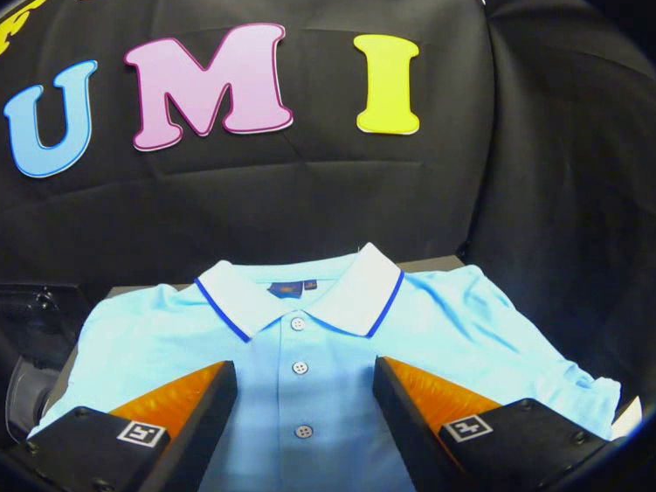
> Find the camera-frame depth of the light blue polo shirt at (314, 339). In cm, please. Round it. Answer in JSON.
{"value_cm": 19}
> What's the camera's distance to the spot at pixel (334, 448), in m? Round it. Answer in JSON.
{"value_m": 0.11}
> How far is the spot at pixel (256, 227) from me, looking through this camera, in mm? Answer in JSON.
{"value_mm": 658}
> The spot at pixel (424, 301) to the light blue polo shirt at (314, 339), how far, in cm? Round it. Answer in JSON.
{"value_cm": 9}
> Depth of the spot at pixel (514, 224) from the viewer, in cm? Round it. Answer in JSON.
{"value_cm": 68}
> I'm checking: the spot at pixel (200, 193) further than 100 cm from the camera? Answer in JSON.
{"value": false}
